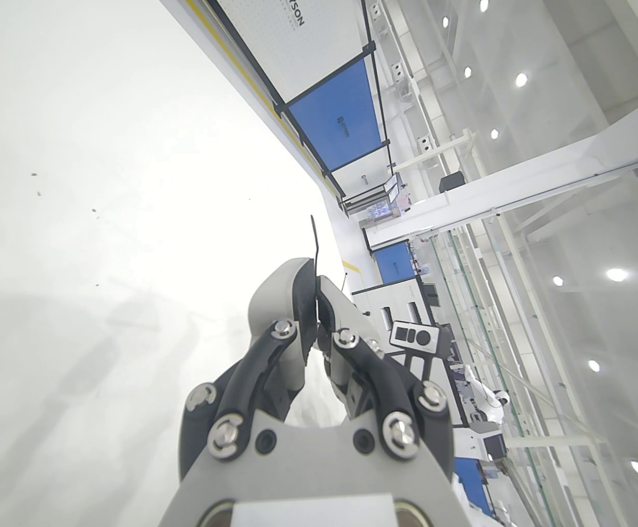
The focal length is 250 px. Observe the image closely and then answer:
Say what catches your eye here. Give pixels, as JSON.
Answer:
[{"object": "zip tie strip", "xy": [316, 246]}]

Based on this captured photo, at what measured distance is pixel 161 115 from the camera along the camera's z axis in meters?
0.241

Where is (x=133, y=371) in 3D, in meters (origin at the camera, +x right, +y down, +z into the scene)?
(-0.121, 0.070, 0.145)

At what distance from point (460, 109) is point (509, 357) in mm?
4359

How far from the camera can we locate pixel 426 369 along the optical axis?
10.47 inches

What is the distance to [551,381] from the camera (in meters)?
3.485

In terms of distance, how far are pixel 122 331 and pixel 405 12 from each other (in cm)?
588.3

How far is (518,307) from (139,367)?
16.270 ft

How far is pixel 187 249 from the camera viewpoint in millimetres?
219

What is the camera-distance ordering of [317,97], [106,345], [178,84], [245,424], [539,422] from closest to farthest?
[245,424] → [106,345] → [178,84] → [317,97] → [539,422]

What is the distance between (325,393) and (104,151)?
404mm

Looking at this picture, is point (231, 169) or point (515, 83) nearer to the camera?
point (231, 169)

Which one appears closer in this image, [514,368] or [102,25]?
[102,25]

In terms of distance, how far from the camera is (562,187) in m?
2.141

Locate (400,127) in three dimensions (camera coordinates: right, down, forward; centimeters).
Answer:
(146.6, -243.6, 438.9)

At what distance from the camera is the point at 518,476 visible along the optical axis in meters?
3.606

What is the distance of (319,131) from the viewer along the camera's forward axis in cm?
256.9

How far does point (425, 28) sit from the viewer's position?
409.4cm
